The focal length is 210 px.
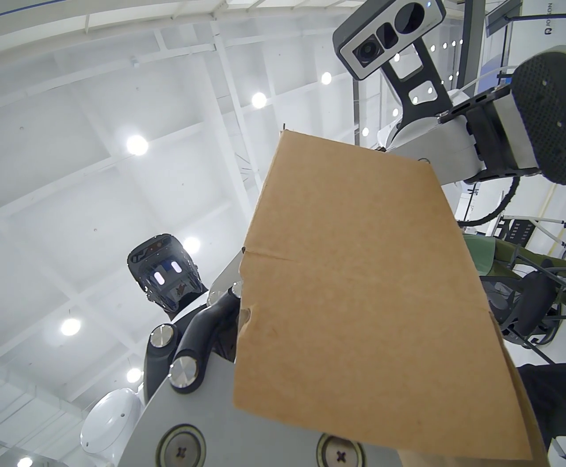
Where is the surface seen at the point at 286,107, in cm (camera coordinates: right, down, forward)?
(34.5, -211.1, 362.9)

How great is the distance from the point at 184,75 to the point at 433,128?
360.2 centimetres

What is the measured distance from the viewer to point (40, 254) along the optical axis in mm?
2652

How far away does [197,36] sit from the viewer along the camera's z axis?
2.77m

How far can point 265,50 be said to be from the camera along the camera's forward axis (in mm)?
3208

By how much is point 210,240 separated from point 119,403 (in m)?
3.38

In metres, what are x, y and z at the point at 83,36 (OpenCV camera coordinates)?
(-2.073, -2.218, 2.224)

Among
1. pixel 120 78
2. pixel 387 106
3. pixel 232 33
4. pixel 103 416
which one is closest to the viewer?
pixel 103 416

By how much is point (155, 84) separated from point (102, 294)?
10.111 ft

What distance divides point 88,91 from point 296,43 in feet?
10.35

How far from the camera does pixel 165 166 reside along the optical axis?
303.8cm

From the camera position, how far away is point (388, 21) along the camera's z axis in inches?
4.66

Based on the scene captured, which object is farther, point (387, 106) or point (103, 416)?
point (387, 106)

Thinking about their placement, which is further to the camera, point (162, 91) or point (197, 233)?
point (197, 233)

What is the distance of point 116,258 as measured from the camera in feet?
10.16

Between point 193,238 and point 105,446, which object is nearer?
point 105,446

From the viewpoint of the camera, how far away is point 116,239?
118.91 inches

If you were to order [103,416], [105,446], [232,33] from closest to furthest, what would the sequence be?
[105,446] → [103,416] → [232,33]

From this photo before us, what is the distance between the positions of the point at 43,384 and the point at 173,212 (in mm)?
3587

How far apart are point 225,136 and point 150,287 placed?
9.832ft

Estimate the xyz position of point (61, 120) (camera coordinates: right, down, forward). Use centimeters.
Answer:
(-238.7, -127.3, 238.6)

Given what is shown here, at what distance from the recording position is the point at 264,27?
308.7 cm

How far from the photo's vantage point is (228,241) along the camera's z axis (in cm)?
381.3
